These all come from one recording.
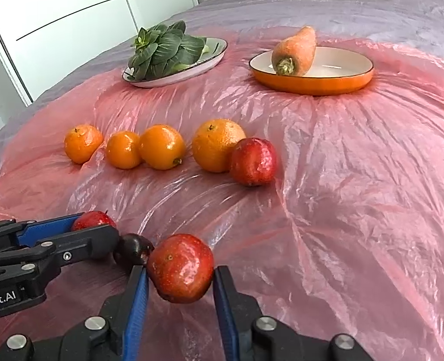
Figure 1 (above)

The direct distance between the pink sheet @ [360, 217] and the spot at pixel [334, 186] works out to 1in.
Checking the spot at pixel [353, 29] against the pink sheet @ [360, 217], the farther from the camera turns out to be the spot at pixel [353, 29].
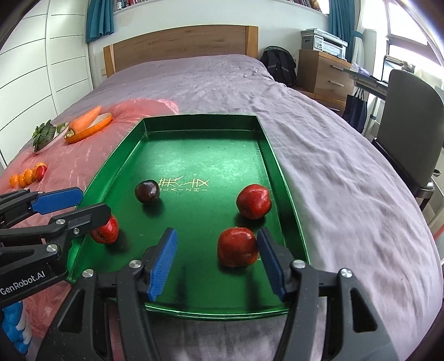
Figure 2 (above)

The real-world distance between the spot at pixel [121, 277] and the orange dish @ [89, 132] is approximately 18in.
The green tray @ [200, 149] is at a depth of 10in.
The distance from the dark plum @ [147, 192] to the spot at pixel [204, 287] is 4in.
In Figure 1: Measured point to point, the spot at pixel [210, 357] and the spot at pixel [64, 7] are 50in apart.
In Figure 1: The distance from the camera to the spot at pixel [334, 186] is 6in.
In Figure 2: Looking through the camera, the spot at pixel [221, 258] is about 5in away.
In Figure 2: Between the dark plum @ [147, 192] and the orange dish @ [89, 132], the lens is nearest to the dark plum.
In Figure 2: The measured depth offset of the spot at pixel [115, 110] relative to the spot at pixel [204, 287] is 12in.
